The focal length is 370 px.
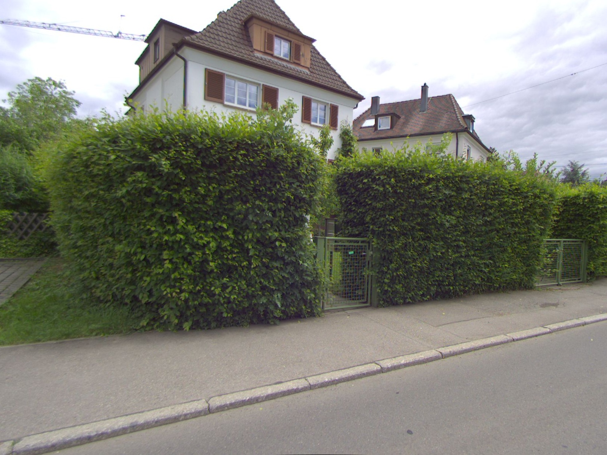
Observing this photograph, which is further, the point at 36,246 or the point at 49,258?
the point at 36,246

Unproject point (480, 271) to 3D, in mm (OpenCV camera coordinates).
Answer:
(3781, 899, 7766)

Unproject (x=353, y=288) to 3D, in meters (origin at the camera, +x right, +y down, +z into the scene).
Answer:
(0.92, 1.09, 6.87)

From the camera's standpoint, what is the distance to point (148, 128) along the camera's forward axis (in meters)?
4.67

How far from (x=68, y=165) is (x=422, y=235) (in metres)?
5.78

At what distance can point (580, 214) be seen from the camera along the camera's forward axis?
10.2m

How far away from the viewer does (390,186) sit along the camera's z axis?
249 inches

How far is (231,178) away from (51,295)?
11.2 feet

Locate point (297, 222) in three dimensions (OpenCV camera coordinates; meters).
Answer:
(-0.08, -0.07, 5.59)

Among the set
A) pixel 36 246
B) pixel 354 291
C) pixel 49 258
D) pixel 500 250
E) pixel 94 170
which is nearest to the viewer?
pixel 94 170

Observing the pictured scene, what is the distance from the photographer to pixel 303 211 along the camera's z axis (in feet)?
18.9

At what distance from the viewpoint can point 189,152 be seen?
187 inches

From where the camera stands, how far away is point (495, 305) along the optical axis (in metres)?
6.77

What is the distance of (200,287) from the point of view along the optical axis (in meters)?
4.94

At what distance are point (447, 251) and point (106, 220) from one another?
18.8 feet

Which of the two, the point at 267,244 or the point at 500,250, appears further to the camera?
the point at 500,250

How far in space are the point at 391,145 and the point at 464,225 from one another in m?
2.38

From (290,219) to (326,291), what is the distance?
174 cm

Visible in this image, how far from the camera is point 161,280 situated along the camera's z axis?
482cm

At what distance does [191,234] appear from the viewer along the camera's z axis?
15.8 ft

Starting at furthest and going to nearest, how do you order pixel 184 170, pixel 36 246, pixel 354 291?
pixel 36 246 → pixel 354 291 → pixel 184 170

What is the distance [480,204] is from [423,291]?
2074 mm
